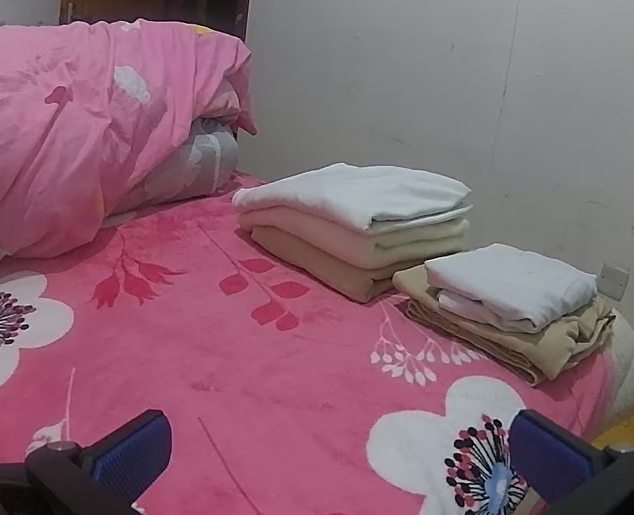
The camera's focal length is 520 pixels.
Point (120, 365) and point (586, 36) differ in depth, and the closer of them is point (120, 365).
Point (49, 410) lies at a distance from point (120, 365) of about 0.09m.
The estimated distance from point (342, 119) to point (630, 390) is 1.46m.
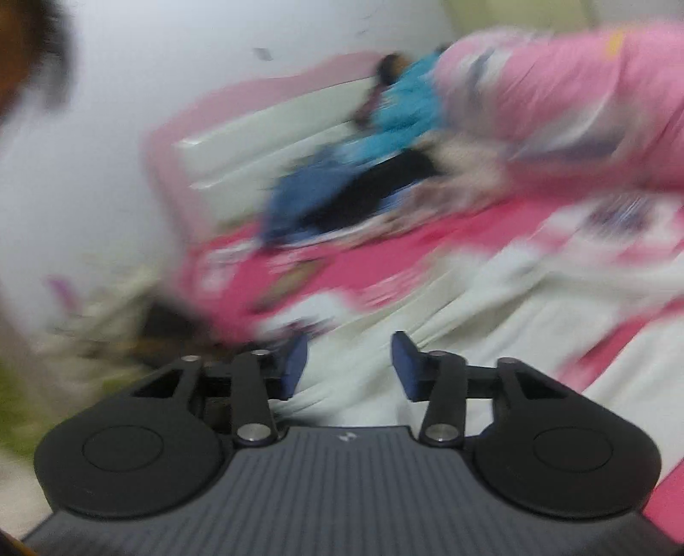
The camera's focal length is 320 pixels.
Point (449, 106) and point (377, 141) differ in depth, and the closer of them is point (449, 106).
Point (377, 141) lies at a distance from point (442, 397) of about 1.07m.
The estimated distance from point (390, 169) to point (467, 122) is 0.21m.
